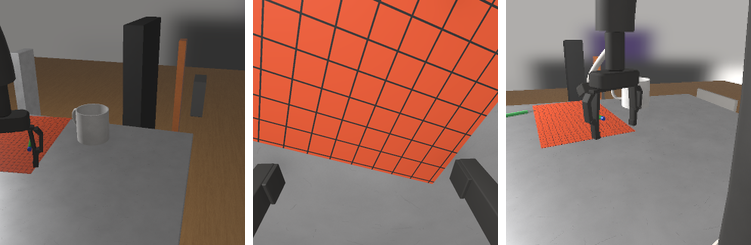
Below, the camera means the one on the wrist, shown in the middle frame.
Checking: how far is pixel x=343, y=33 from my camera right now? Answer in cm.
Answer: 7.2 cm.
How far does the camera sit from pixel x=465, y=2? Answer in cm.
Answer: 6.9 cm.
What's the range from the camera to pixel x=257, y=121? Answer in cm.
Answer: 9.1 cm.
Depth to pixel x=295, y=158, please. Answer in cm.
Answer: 10.6 cm.
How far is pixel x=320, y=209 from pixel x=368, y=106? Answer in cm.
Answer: 9.7 cm.
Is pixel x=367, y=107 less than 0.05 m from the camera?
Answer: No.
